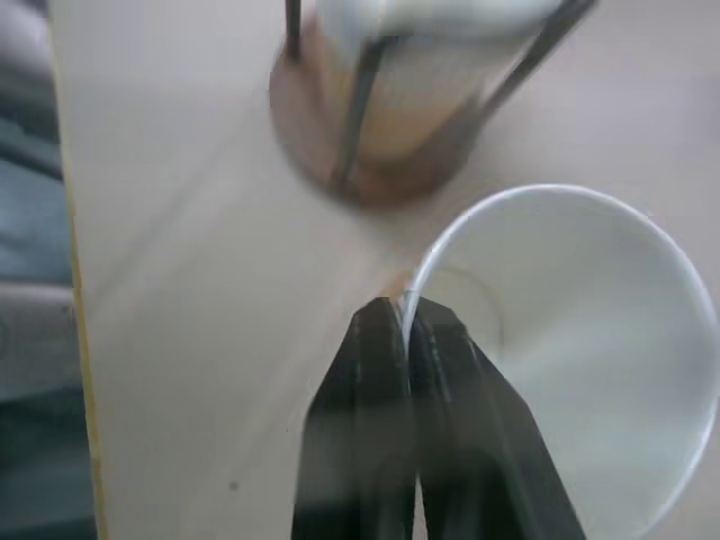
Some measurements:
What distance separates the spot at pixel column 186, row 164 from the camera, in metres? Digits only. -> 0.193
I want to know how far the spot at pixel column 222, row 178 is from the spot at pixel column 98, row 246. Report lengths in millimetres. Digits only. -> 59
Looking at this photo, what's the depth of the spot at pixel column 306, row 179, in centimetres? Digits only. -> 20.1
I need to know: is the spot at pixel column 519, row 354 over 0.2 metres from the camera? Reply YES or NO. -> NO
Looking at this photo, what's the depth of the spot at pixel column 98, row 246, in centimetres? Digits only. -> 18.6
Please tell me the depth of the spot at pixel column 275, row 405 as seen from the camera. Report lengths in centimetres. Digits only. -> 19.1
